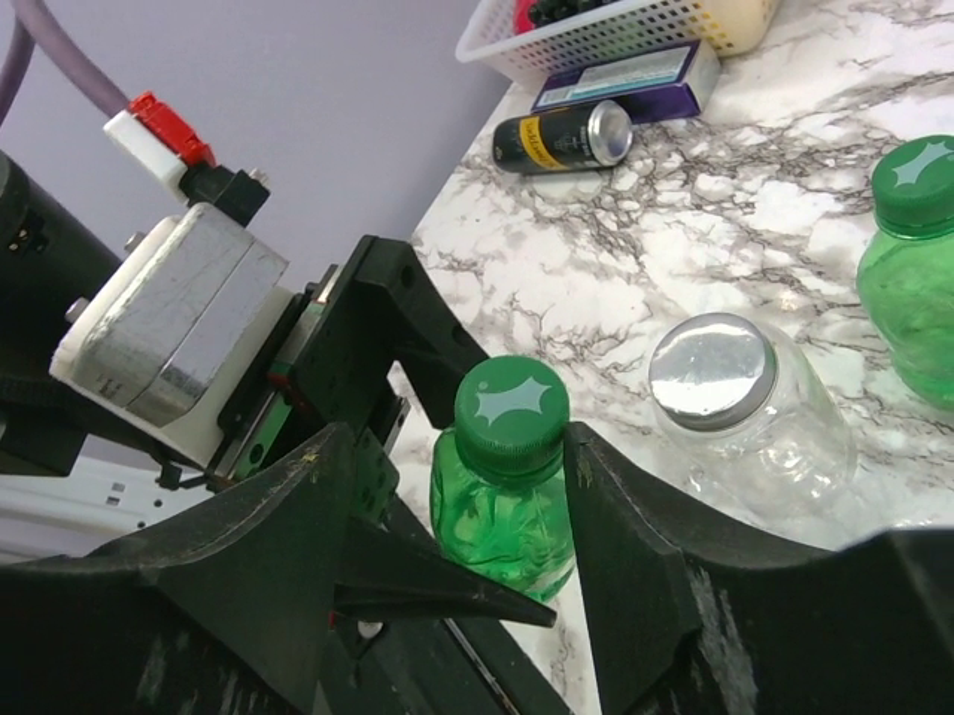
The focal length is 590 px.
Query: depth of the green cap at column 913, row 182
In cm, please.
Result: Approximately 19.5 cm.
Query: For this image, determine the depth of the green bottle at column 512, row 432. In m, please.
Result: It's roughly 0.147 m from the lens.
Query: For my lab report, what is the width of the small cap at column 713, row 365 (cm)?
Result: Roughly 5.2 cm.
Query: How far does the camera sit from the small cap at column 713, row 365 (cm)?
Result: The small cap at column 713, row 365 sits about 25.1 cm away.
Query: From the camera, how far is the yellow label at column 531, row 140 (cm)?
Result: I'd say 56.9 cm.
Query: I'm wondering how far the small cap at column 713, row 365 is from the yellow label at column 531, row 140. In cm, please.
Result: About 38.8 cm.
